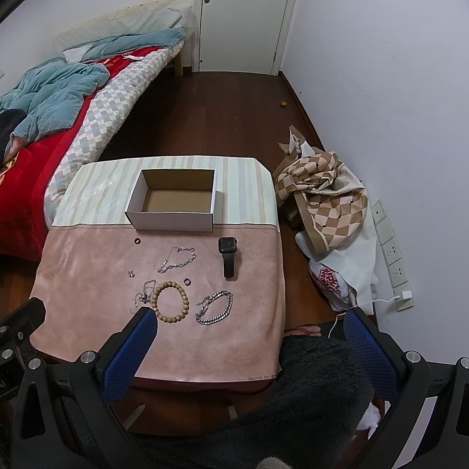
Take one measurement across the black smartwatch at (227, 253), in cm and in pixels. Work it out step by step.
Real size ≈ 7.6 cm
Opposite edges: (227, 237), (227, 277)
Size in the image = 277 − 237 = 40 px
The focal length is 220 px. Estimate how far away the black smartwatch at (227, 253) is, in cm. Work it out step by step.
Depth = focal length × real size ÷ size in the image = 220 × 7.6 ÷ 40 = 41.8 cm
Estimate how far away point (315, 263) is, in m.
0.852
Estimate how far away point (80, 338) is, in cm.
31.9
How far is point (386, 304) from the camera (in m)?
0.733
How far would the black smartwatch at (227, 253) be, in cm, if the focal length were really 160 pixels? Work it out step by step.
Depth = focal length × real size ÷ size in the image = 160 × 7.6 ÷ 40 = 30.4 cm
